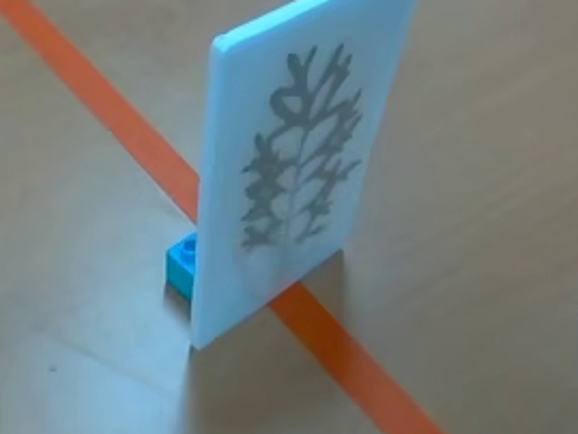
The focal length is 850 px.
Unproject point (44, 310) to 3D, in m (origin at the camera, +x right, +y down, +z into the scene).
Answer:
(-0.101, 0.039, 0.339)

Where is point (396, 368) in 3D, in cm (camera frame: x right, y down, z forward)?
(4.3, 6.2, 34.8)

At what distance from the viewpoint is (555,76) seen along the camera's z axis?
482 millimetres

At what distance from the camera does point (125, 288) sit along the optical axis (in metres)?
0.352

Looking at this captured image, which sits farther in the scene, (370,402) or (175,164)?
(175,164)

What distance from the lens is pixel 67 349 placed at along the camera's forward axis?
0.330m

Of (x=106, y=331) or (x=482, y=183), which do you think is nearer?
(x=106, y=331)

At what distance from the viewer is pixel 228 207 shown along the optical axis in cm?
28.8

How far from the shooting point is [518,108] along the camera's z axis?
0.461 meters

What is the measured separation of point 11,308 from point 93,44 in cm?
17.0

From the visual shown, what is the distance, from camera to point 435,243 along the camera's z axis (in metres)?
0.393

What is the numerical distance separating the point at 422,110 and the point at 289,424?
196 millimetres

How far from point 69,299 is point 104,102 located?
0.119 meters

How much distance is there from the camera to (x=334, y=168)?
325 millimetres

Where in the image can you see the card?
(310,138)

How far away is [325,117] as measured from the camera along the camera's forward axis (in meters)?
0.296

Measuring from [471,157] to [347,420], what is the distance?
163 millimetres
